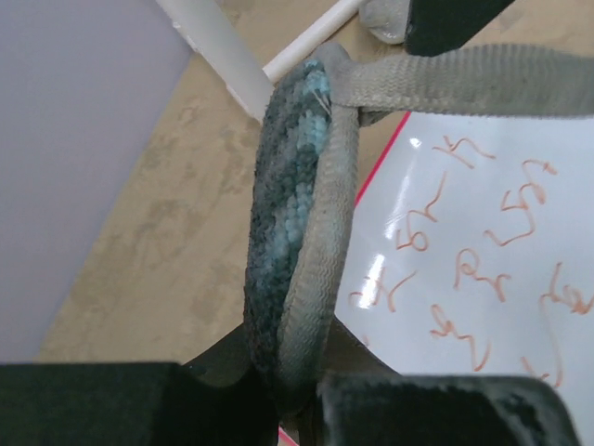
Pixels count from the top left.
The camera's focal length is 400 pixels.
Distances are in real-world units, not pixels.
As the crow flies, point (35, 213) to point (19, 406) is 582 millimetres.
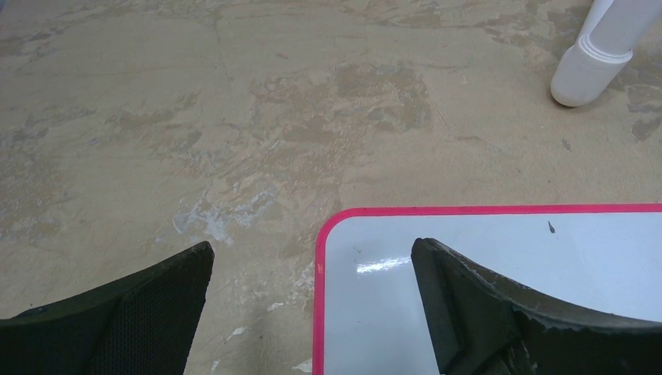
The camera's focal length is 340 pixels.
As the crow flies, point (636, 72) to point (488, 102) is 136 millimetres.
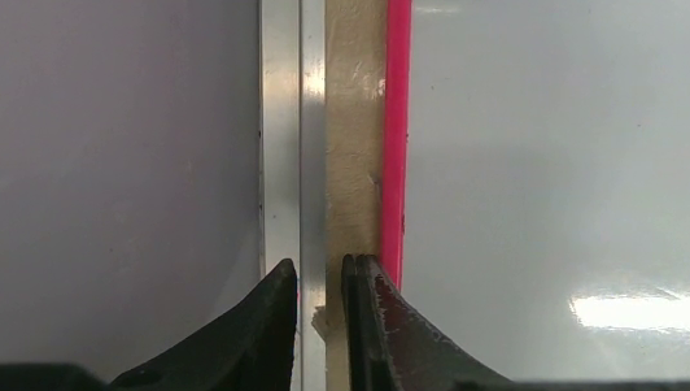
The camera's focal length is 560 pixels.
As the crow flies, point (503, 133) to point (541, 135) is 11 millimetres.
